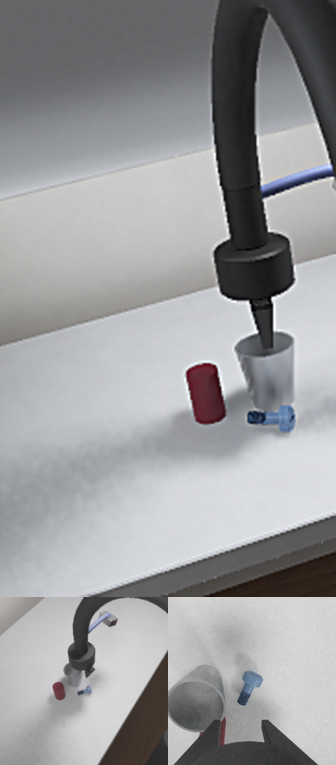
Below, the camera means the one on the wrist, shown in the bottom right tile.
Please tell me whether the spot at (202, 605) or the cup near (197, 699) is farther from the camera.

the cup near (197, 699)

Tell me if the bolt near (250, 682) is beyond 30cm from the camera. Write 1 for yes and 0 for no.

0

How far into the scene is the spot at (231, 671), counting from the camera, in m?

0.271m

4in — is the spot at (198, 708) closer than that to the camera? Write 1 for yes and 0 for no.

0

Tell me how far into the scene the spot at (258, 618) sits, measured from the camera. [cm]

24.0cm

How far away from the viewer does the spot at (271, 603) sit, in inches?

9.2in

